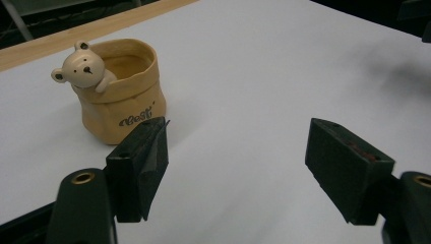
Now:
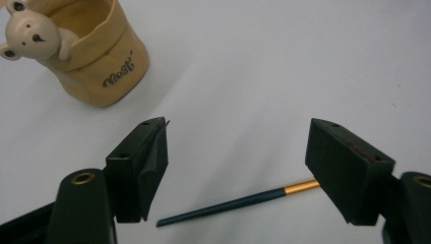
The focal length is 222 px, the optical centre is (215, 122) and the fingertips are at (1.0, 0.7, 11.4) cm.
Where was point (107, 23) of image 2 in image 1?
[143, 74]
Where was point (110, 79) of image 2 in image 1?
[127, 120]
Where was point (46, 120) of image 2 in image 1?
[51, 146]
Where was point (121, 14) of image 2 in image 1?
[156, 71]
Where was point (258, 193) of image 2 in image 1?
out of view
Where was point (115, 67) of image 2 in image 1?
[136, 111]
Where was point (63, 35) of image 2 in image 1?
[106, 74]
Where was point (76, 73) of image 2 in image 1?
[102, 107]
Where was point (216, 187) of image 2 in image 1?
out of view
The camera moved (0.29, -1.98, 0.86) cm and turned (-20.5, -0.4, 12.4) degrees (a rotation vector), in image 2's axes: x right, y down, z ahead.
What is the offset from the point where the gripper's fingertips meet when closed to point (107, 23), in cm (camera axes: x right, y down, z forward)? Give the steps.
In image 1: (143, 74)
Lens distortion: small
Corrected for the turn = (143, 74) rotated by (20.5, 0.4, -12.4) degrees = (115, 1)
Disparity in y = 1 − 23 = -22 px
Pixels from centre = 1 − 122 = -121 px
Depth = (focal length × move down − pixels from centre × move ahead) ÷ disparity = (222 × (-1.98) − (-121) × 0.86) ÷ (-22) = (-439.56 − (-104.06)) ÷ (-22) = -335.5 ÷ (-22) = 15.2 cm
Right of the camera ≈ -7.6 cm
Down from the camera ≈ -6.9 cm
From the fingertips = (right, down, depth) − fingertips = (-7.6, -6.9, 15.2) − (1.0, 0.7, 11.4) = (-8.6, -7.6, 3.8) cm
Between the fingers? no
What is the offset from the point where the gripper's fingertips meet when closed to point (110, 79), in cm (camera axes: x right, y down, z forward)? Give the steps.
In image 1: (127, 120)
Lens distortion: small
Corrected for the turn = (127, 120) rotated by (20.5, 0.4, -12.4) degrees = (117, 58)
Disparity in y = 58 − 79 = -21 px
Pixels from centre = 58 − 122 = -64 px
Depth = (focal length × move down − pixels from centre × move ahead) ÷ disparity = (222 × (-1.98) − (-64) × 0.86) ÷ (-21) = (-439.56 − (-55.04)) ÷ (-21) = -384.52 ÷ (-21) = 18.3 cm
Right of the camera ≈ -8.8 cm
Down from the camera ≈ -3.5 cm
From the fingertips = (right, down, depth) − fingertips = (-8.8, -3.5, 18.3) − (1.0, 0.7, 11.4) = (-9.8, -4.2, 6.9) cm
Between the fingers? no
